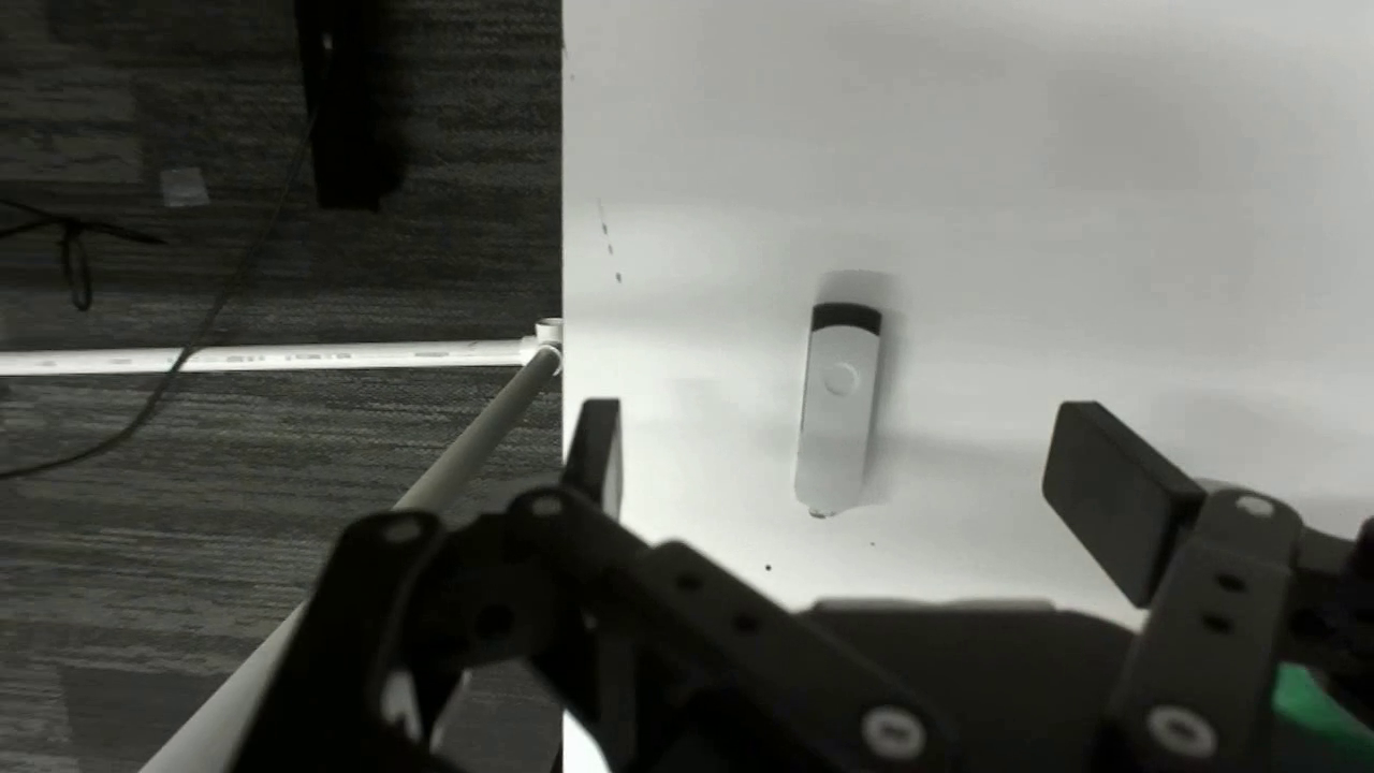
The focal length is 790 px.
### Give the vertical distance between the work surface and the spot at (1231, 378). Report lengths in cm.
about 0.0 centimetres

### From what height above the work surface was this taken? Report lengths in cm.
about 20.9 centimetres

